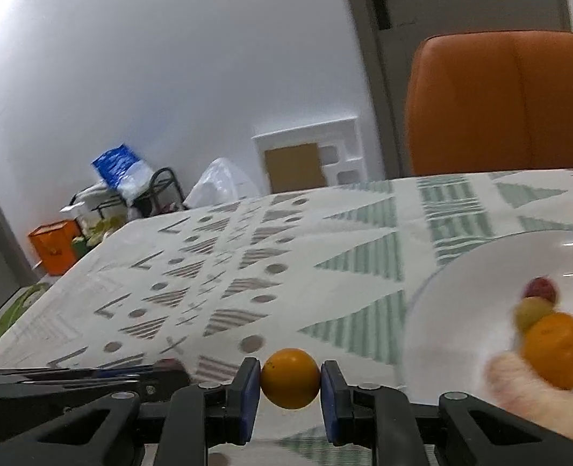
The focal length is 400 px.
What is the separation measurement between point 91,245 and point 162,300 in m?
1.887

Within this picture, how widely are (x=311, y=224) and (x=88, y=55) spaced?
1881 millimetres

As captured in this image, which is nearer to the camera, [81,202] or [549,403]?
[549,403]

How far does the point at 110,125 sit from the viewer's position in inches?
73.99

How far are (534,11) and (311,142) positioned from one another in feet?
3.624

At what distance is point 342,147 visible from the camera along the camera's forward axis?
5.412 ft

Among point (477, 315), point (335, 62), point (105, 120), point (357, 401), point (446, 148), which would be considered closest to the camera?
point (357, 401)

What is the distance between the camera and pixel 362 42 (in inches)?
56.44

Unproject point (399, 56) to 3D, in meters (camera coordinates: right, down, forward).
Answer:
(0.434, -0.698, 1.420)

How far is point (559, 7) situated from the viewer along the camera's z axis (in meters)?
1.113

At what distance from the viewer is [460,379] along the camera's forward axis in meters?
0.186

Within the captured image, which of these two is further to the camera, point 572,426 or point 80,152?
point 80,152

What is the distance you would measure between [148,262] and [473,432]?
16.91 inches

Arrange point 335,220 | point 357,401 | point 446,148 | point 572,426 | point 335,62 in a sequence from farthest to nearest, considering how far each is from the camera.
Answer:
1. point 335,62
2. point 446,148
3. point 335,220
4. point 572,426
5. point 357,401

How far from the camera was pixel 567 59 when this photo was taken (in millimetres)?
533

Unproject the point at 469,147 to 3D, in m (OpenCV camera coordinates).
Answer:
(0.293, -0.144, 0.591)

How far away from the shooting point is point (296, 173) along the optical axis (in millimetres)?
1714

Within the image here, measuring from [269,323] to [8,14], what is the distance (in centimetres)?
250.7

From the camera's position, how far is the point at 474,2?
48.33 inches

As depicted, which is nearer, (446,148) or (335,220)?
(335,220)

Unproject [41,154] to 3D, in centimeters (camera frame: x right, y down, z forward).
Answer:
(-147.2, -50.5, 206.5)

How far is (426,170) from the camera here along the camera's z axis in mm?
585

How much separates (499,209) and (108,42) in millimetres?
1921
